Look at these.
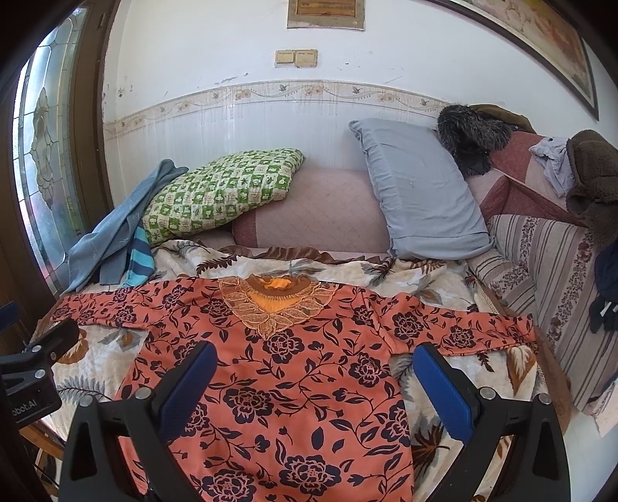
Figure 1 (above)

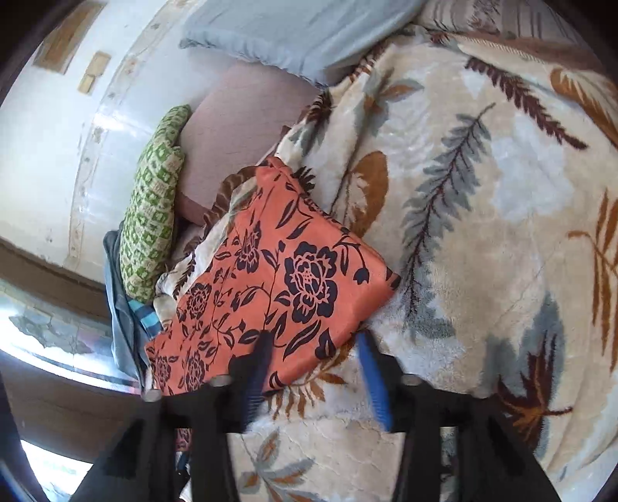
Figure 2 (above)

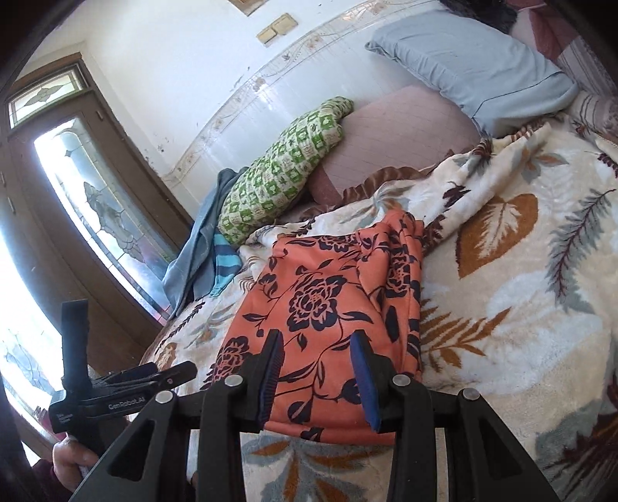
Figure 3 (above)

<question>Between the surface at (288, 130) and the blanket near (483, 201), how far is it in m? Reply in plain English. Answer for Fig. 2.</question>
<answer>0.340 m or so.</answer>
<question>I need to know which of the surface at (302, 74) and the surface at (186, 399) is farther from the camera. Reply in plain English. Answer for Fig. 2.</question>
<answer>My answer is the surface at (302, 74).</answer>
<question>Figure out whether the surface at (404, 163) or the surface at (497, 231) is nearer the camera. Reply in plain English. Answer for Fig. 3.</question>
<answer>the surface at (497, 231)</answer>
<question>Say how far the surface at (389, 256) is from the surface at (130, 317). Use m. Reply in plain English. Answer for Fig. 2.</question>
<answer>The distance is about 0.772 m.</answer>
